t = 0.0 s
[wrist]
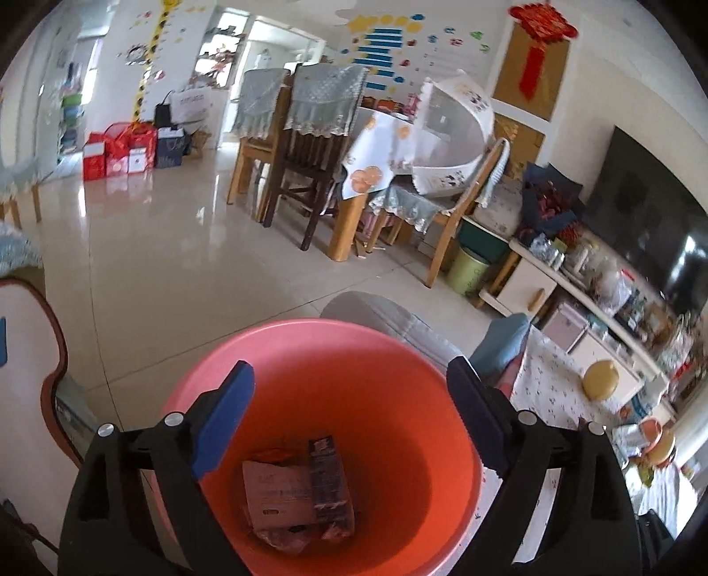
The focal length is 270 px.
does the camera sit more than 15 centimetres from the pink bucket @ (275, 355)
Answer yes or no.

Yes

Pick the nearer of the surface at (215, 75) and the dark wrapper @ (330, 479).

The dark wrapper @ (330, 479)

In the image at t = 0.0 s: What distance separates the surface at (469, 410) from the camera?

About 8.7 centimetres

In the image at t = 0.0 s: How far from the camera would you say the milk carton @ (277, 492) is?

About 25.1 centimetres

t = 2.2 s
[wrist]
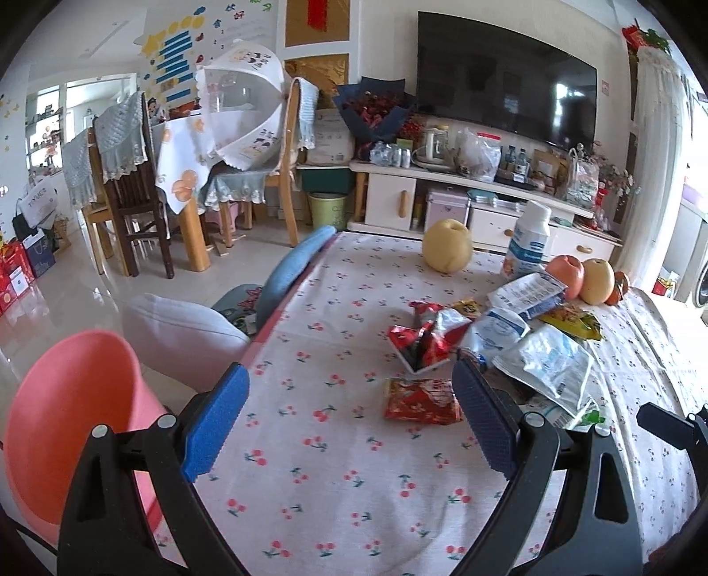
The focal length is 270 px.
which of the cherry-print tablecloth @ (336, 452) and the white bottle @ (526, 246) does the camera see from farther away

The white bottle

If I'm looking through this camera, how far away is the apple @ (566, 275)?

About 31.6 centimetres

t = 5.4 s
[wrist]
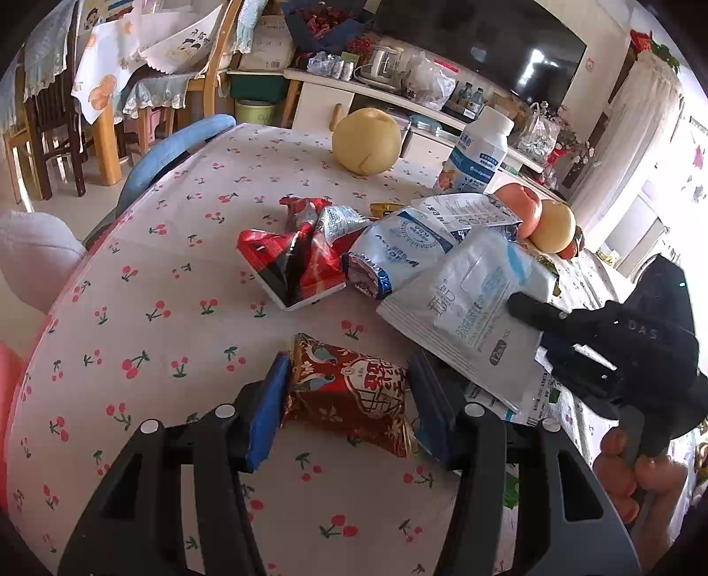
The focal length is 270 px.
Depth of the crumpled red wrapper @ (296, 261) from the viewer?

About 13.7 centimetres

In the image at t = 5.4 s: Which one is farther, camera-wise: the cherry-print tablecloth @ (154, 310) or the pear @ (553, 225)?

The pear

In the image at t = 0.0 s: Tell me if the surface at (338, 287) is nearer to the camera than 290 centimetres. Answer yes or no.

Yes

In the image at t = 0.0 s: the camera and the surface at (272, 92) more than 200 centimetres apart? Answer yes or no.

No

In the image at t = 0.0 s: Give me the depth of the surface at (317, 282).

About 121.8 centimetres

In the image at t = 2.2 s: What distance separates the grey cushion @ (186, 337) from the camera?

About 27.5 centimetres

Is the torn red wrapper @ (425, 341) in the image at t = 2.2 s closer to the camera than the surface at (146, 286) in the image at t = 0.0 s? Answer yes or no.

Yes

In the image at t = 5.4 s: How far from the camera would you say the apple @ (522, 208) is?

About 27.2 centimetres

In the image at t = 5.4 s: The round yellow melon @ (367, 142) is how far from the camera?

About 25.6 centimetres

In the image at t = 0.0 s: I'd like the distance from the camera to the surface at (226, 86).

About 255.6 centimetres

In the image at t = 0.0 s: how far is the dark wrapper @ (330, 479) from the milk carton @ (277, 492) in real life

About 7.0 centimetres

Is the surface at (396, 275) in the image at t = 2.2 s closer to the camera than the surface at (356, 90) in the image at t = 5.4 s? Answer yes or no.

Yes

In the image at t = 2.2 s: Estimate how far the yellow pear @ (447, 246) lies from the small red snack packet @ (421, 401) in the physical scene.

About 24.4 centimetres

